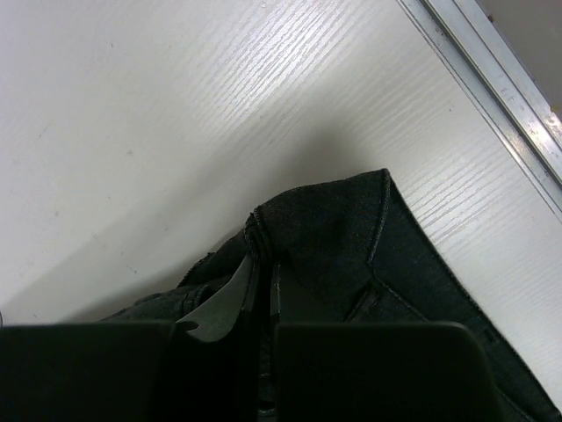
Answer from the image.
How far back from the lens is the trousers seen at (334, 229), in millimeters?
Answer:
approximately 168 millimetres
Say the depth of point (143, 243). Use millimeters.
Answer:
approximately 226 millimetres
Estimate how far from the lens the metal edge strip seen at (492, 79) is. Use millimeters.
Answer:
approximately 180 millimetres
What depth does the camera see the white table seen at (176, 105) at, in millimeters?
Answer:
approximately 194 millimetres
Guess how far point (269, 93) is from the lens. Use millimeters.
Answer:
approximately 188 millimetres
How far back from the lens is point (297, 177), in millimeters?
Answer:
approximately 202 millimetres
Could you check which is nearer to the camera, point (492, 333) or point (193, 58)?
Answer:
point (193, 58)
